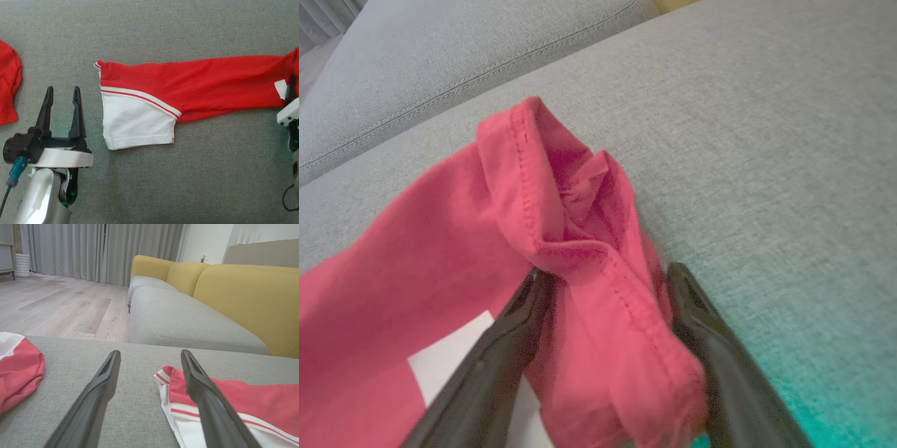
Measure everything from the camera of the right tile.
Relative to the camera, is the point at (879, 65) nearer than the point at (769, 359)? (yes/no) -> No.
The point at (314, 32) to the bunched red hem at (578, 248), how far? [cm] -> 381.9
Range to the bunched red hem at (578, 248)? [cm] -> 8.9
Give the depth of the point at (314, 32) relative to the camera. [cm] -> 260.1
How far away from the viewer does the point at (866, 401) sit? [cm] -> 6.8
